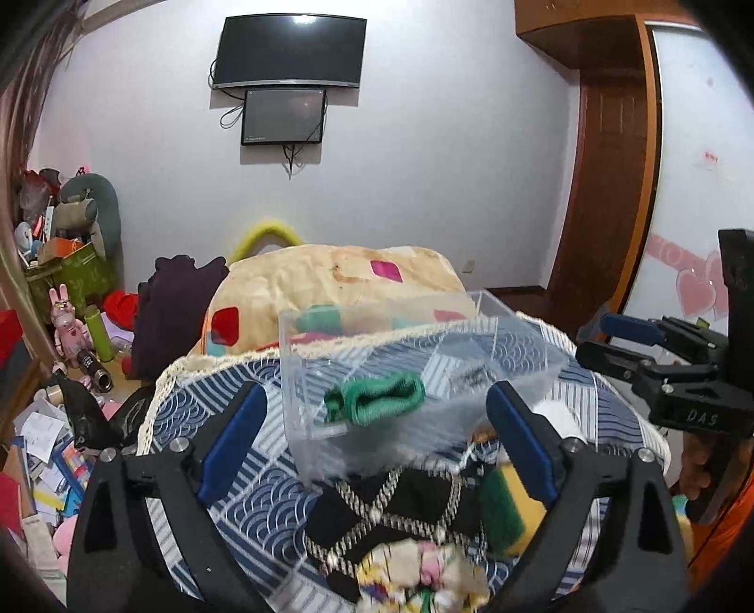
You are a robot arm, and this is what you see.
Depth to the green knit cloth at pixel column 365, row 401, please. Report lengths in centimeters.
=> ~18 centimeters
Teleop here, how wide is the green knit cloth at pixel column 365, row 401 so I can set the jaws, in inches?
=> ~1 inch
